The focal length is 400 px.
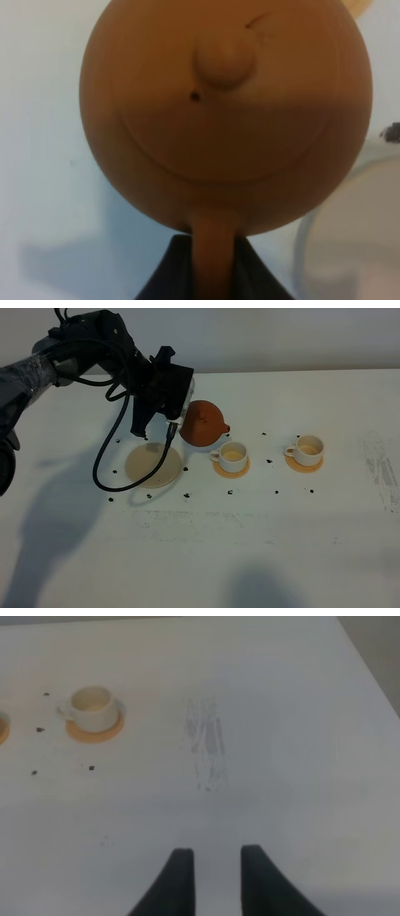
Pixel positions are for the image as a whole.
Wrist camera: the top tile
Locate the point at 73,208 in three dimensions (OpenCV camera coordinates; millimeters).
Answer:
(-78, 36, 251)

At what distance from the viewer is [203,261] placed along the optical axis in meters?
0.092

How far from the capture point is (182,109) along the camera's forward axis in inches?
3.67

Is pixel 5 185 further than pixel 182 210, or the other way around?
pixel 5 185

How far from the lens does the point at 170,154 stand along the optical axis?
95 mm

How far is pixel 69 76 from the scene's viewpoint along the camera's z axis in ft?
0.792

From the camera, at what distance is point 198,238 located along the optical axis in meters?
0.094

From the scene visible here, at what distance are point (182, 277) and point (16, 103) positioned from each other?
21.6cm

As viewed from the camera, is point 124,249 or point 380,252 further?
point 124,249

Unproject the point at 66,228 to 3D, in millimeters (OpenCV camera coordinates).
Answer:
(-83, 49, 254)

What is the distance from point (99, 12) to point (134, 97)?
15.6 cm

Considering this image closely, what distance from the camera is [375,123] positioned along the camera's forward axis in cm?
18.8

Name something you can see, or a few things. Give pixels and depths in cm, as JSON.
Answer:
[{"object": "teapot", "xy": [225, 103], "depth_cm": 9.2}]

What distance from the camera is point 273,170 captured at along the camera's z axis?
9.5 cm

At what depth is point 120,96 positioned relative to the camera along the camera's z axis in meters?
0.097

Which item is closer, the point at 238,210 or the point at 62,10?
the point at 238,210

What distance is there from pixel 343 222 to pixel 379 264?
0.94 inches

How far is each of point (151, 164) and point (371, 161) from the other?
130mm
